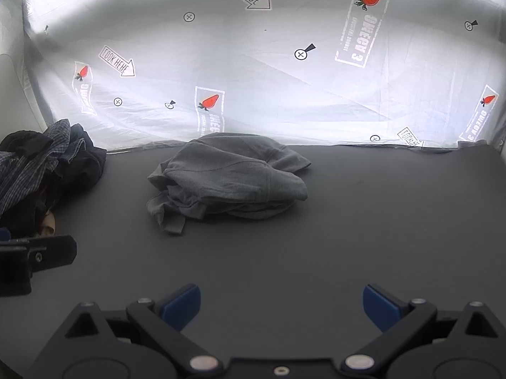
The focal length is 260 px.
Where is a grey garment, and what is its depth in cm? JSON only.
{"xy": [233, 173], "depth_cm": 52.1}
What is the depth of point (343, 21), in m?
0.461
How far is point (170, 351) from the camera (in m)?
0.058
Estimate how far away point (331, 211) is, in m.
0.533
